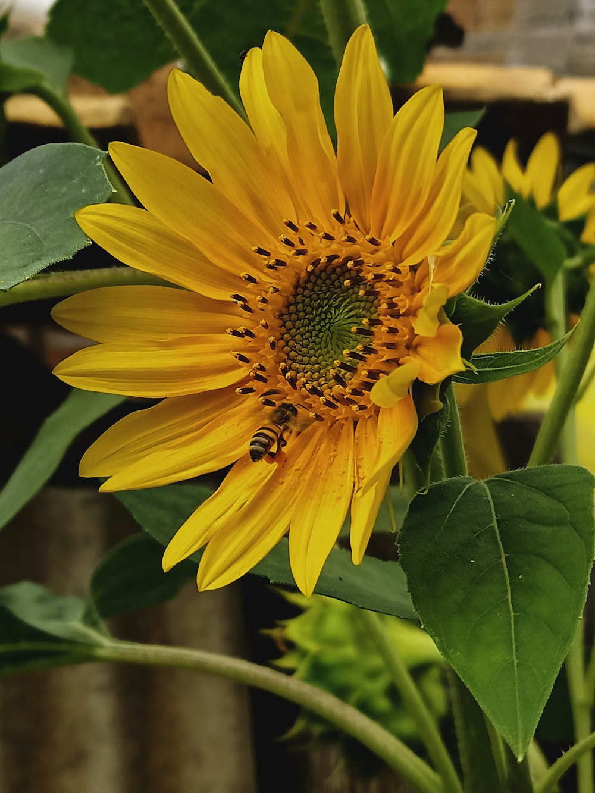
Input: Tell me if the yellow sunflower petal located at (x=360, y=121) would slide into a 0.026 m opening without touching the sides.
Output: Yes
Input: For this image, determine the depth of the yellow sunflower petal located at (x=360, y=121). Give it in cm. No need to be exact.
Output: Close to 23 cm.
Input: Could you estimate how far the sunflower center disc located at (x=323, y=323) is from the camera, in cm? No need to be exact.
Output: Close to 26 cm.
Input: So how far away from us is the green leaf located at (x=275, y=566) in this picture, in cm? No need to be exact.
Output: Somewhere near 25 cm.
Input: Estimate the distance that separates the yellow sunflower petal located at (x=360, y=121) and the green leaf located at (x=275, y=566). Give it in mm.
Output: It's about 94 mm.
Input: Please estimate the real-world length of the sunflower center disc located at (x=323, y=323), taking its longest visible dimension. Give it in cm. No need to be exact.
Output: 3 cm or so.
